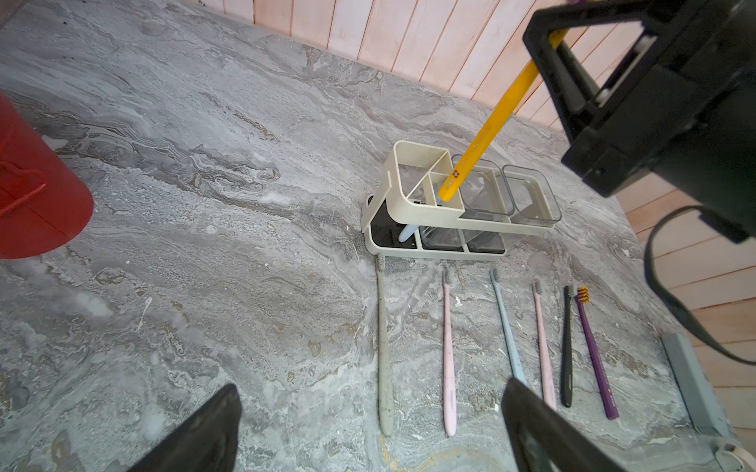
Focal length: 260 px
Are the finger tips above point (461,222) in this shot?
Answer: No.
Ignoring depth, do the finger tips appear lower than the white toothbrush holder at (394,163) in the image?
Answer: Yes.
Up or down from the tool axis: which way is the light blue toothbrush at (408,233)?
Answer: For pointing at the light blue toothbrush at (408,233), the required vertical shift in the tool frame is down.
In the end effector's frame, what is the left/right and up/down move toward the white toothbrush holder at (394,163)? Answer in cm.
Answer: Move the gripper 2.4 cm right and 3.2 cm up.
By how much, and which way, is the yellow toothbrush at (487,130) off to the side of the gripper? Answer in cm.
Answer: It comes to 8.8 cm right.
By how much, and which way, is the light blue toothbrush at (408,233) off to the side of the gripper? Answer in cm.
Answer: It comes to 4.8 cm right.
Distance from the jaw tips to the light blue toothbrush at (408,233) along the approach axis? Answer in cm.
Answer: Close to 25.0 cm.
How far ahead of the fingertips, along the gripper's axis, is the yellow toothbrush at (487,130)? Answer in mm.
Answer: About 152 mm along the axis.
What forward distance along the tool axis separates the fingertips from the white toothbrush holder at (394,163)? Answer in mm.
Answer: Around 217 mm forward.
